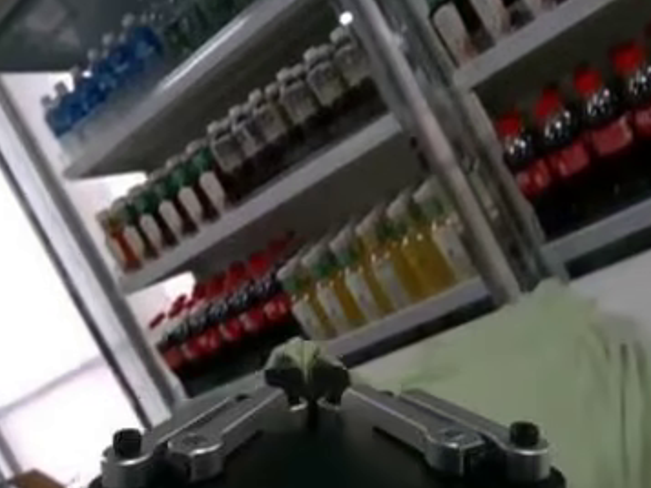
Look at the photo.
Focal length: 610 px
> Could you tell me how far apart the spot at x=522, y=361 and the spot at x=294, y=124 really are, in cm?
Approx. 88.8 cm.
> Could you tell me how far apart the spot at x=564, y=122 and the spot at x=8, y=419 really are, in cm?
Approx. 289.6 cm.
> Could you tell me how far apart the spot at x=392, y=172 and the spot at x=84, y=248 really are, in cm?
Approx. 146.6 cm.
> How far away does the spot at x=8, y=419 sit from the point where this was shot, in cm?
Approx. 288.6 cm.
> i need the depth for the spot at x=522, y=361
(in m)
Approx. 0.527 m.
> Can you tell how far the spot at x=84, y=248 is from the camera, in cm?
Approx. 241.5 cm.
